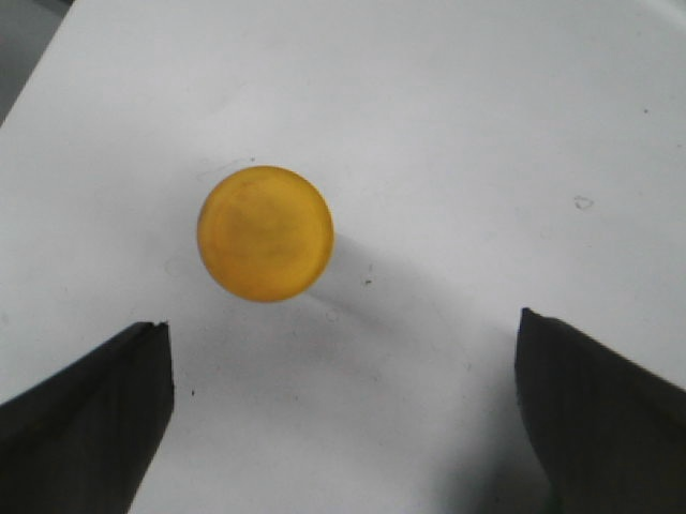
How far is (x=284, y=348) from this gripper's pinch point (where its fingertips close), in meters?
0.11

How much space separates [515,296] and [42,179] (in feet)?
0.67

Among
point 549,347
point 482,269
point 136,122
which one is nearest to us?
point 549,347

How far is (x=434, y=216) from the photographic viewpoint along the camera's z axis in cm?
23.4

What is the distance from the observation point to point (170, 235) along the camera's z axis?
216mm

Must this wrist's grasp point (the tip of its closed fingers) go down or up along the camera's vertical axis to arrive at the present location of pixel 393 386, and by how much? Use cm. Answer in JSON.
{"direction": "down", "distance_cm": 3.2}

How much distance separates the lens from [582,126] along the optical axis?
248 mm

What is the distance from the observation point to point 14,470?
0.06 metres

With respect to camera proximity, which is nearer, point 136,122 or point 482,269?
point 136,122

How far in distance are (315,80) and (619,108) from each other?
14.4cm

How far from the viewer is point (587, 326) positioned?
24.5 cm

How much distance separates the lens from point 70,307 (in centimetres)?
20.8

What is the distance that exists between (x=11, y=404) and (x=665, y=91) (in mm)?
286

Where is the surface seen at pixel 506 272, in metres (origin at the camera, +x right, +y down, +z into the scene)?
(0.073, 0.017, 0.239)

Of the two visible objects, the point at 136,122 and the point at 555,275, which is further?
the point at 555,275

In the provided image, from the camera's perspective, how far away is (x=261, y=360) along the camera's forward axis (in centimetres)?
22.0

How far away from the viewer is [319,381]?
0.22 metres

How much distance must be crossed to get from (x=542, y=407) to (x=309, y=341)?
130 millimetres

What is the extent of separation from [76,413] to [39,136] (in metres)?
0.17

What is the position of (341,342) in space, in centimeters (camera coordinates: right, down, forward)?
(-0.1, 4.6, 22.6)

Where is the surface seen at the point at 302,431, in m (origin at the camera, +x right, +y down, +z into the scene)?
(-0.017, 0.082, 0.222)

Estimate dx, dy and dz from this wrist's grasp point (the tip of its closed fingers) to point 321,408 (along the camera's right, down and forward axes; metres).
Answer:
(-0.009, 0.040, 0.108)

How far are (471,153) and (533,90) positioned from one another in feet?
0.14

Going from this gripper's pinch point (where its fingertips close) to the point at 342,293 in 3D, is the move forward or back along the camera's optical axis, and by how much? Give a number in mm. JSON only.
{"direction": "forward", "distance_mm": 110}

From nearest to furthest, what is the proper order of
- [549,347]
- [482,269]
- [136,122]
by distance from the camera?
1. [549,347]
2. [136,122]
3. [482,269]

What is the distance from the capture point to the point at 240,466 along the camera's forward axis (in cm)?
21.8
